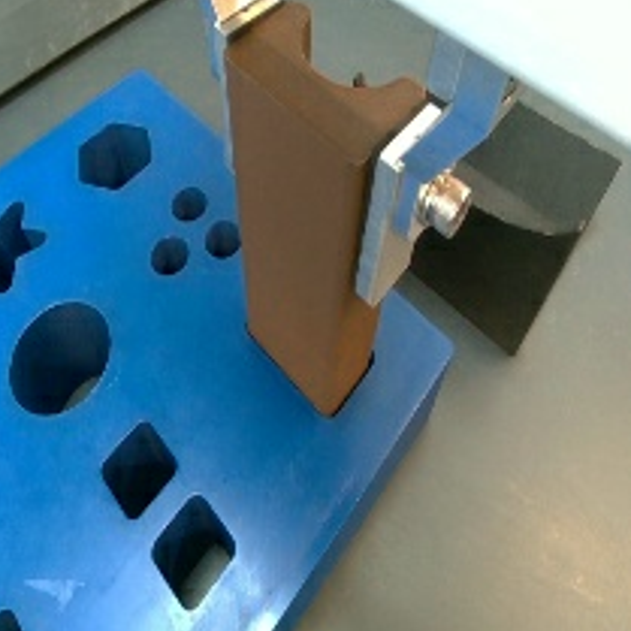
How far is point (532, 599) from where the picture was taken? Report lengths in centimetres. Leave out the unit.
20.5
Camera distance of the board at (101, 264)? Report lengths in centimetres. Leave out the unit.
21.3
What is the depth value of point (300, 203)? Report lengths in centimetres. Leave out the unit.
13.2
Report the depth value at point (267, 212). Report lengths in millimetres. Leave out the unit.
146
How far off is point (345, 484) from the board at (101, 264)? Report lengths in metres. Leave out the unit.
0.134
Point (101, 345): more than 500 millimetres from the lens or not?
no
